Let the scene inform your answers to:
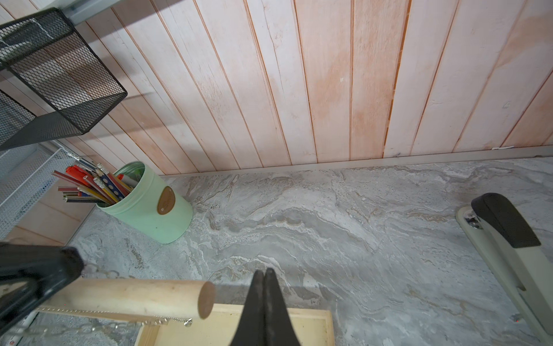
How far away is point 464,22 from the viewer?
24.2 cm

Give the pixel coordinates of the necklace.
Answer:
(188, 323)

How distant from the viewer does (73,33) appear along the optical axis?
299 millimetres

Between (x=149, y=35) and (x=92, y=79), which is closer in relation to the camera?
(x=149, y=35)

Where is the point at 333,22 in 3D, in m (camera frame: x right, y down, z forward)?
(0.096, -0.194, 0.271)

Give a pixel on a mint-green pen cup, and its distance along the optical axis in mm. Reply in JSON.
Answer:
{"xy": [150, 206], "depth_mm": 373}

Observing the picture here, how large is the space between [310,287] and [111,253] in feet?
1.648

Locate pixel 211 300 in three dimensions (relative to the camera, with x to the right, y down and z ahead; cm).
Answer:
(-3.0, 6.9, 11.0)

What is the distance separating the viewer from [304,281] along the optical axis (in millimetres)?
316

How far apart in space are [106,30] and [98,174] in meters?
0.240

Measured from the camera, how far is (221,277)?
1.200 feet

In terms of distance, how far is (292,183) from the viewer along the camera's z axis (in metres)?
0.437

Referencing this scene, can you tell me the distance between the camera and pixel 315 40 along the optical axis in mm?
291

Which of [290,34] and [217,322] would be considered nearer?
[290,34]

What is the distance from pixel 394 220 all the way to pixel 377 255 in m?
0.066

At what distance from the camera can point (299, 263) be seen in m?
0.335

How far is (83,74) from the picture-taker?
1.265ft

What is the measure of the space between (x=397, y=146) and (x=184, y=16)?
435 millimetres

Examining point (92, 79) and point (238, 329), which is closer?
point (238, 329)
